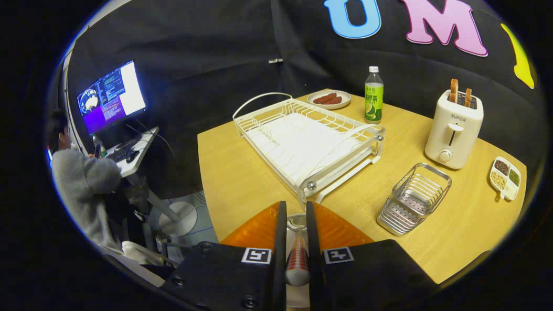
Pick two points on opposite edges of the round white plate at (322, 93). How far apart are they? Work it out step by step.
Physical size ~ 19.7 cm
Edges: (307, 99), (350, 99)
Apparent size = 350 - 307 = 43 px
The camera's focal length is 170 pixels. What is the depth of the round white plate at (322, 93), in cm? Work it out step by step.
Distance = focal length * physical size / apparent size = 170 * 19.7 / 43 = 77.9 cm
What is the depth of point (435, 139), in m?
0.31
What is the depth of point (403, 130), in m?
0.48
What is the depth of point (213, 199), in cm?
35.0
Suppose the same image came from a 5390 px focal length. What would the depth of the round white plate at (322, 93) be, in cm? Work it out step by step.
Distance = focal length * physical size / apparent size = 5390 * 19.7 / 43 = 2469.4 cm
